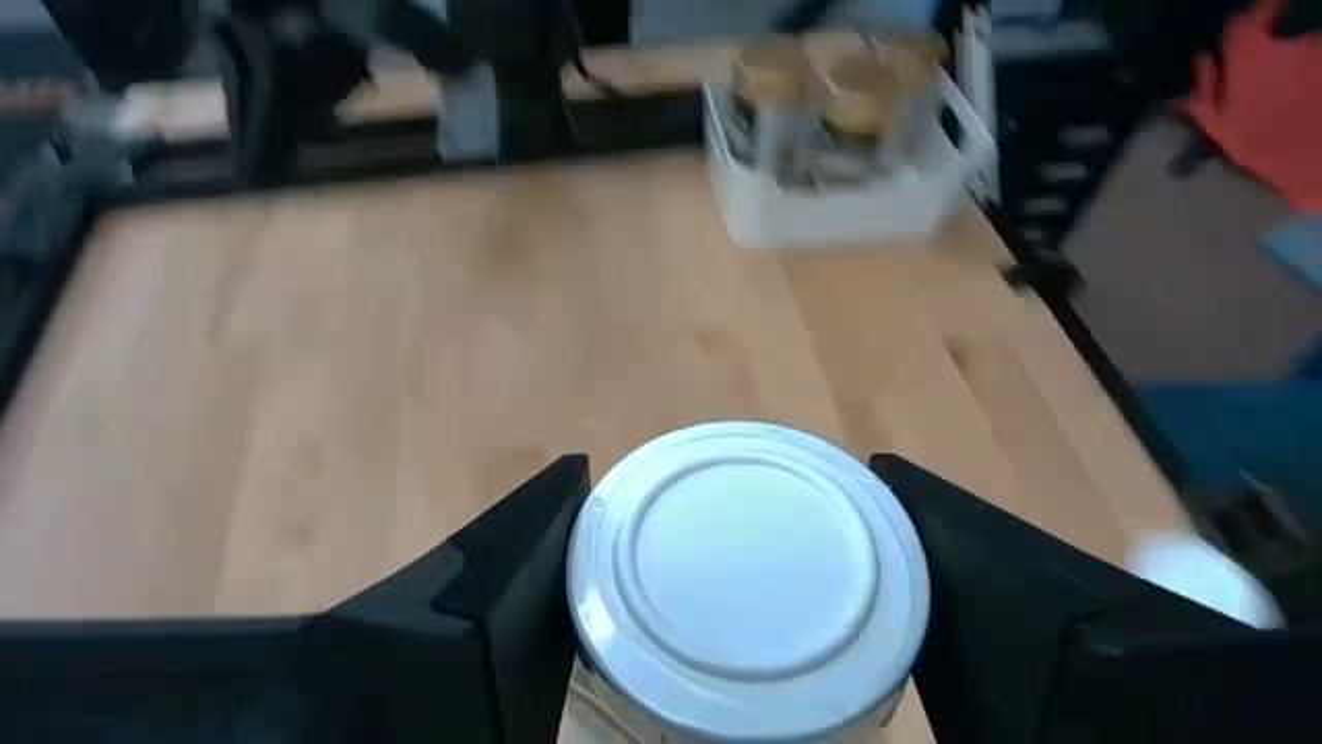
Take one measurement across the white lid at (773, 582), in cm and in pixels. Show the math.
Physical size ≈ 4.4 cm
Edge pixels: (569, 582), (928, 582)
Size in pixels = 928 − 569 = 359 px
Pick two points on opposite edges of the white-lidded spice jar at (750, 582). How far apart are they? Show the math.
Physical size ≈ 4.4 cm
Edge pixels: (569, 582), (928, 582)
Size in pixels = 928 − 569 = 359 px
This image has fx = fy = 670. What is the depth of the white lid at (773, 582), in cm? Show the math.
Distance = focal length × physical size ÷ size in pixels = 670 × 4.4 ÷ 359 = 8.2 cm
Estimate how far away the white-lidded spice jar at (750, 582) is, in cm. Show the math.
Distance = focal length × physical size ÷ size in pixels = 670 × 4.4 ÷ 359 = 8.2 cm
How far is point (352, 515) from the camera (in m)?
0.391
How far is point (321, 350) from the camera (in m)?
0.464
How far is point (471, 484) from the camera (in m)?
0.404
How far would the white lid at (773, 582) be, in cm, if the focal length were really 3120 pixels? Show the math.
Distance = focal length × physical size ÷ size in pixels = 3120 × 4.4 ÷ 359 = 38.2 cm
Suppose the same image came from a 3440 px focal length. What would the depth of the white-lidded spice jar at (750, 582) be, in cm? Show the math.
Distance = focal length × physical size ÷ size in pixels = 3440 × 4.4 ÷ 359 = 42.2 cm
